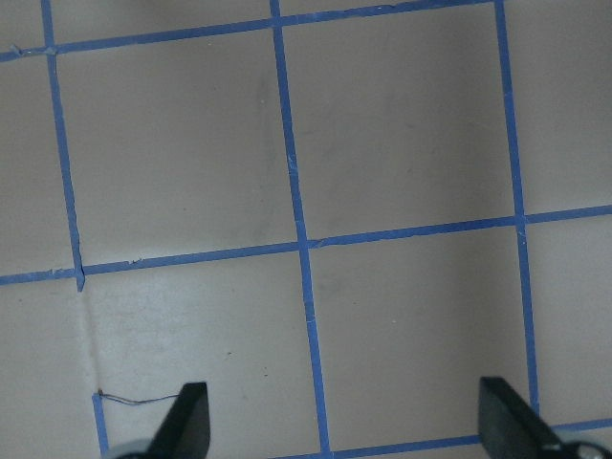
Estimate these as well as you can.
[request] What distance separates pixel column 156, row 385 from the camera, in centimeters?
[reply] around 49.3 centimeters
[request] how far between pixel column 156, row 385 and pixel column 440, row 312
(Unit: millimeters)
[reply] around 324 millimeters
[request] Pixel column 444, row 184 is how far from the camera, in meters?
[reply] around 0.480 meters
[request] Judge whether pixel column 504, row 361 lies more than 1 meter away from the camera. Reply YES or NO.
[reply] NO
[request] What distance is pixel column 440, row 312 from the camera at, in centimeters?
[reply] around 48.8 centimeters
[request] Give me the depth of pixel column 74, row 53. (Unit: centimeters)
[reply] around 47.4 centimeters
